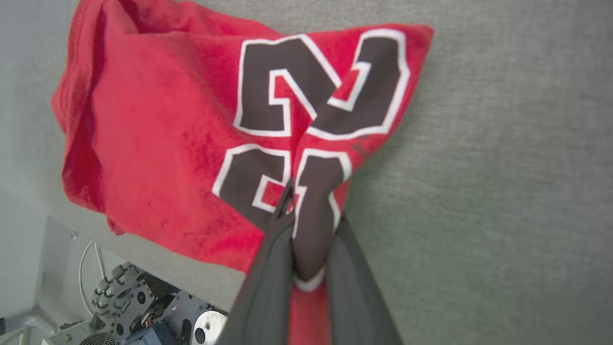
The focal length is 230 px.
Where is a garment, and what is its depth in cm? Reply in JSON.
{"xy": [158, 143], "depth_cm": 13.3}
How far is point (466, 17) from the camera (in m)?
0.107
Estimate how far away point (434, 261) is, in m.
0.114
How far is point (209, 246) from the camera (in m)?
0.135
